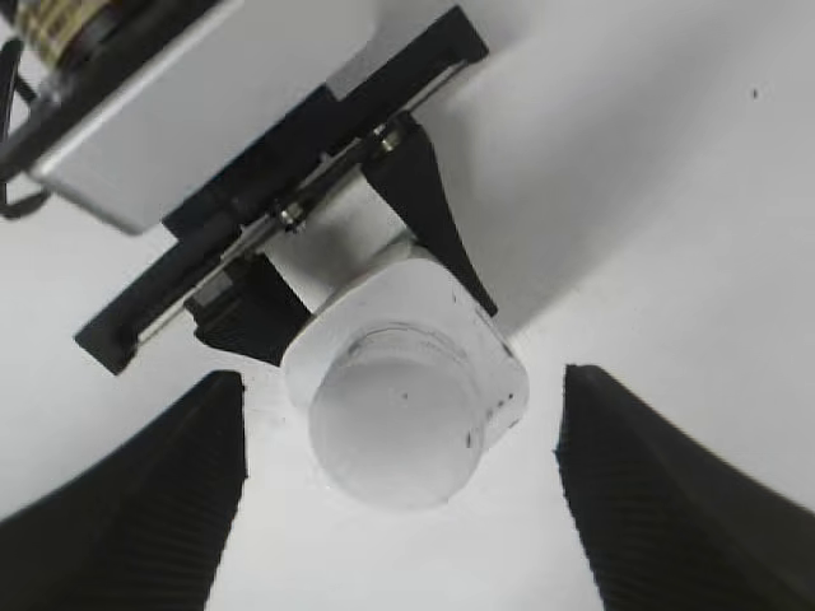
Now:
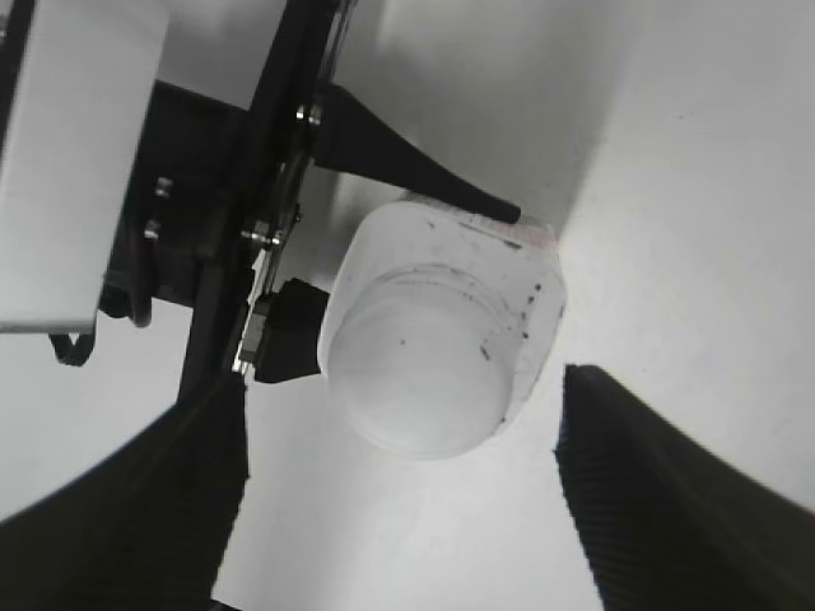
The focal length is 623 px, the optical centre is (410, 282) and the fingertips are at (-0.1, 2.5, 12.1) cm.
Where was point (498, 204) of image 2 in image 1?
[485, 299]
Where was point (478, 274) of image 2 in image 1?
[473, 362]
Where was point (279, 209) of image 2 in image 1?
[315, 201]
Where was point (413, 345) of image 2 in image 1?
[411, 402]
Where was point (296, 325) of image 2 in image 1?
[265, 305]
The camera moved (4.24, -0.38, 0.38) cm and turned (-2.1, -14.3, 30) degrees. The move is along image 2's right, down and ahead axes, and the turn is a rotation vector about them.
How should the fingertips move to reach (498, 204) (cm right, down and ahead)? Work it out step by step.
In image 1: (485, 299)
Lens distortion: small
Corrected for the turn = (485, 299) rotated by (2.1, 14.3, -30) degrees = (636, 193)
Parallax in x = 636 - 498 = 138 px
Pixels from centre = 636 - 410 = 226 px
Depth = (focal length · move right - pixels from centre · move ahead) / parallax = (623 · 4.24 - 226 · 0.38) / 138 = (2641.52 - 85.88) / 138 = 2555.64 / 138 = 18.5 cm
Right of the camera = (x - centre x) · depth / focal length = (498 - 410) · 18.5 / 623 = 2.6 cm
Down from the camera = (y - centre y) · depth / focal length = (204 - 282) · 18.5 / 623 = -2.3 cm
From the fingertips = (right, down, depth) - fingertips = (2.6, -2.3, 18.5) - (-0.1, 2.5, 12.1) = (2.7, -4.8, 6.4) cm
Would the fingertips close on that exact spot? no
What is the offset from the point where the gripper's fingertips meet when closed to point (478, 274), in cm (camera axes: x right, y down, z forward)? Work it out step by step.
In image 1: (473, 362)
Lens distortion: small
Corrected for the turn = (473, 362) rotated by (2.1, 14.3, -30) degrees = (658, 258)
Parallax in x = 658 - 478 = 180 px
Pixels from centre = 658 - 410 = 248 px
Depth = (focal length · move right - pixels from centre · move ahead) / parallax = (623 · 4.24 - 248 · 0.38) / 180 = (2641.52 - 94.24) / 180 = 2547.28 / 180 = 14.2 cm
Right of the camera = (x - centre x) · depth / focal length = (478 - 410) · 14.2 / 623 = 1.5 cm
Down from the camera = (y - centre y) · depth / focal length = (274 - 282) · 14.2 / 623 = -0.2 cm
From the fingertips = (right, down, depth) - fingertips = (1.5, -0.2, 14.2) - (-0.1, 2.5, 12.1) = (1.6, -2.7, 2.1) cm
Would the fingertips close on that exact spot? no
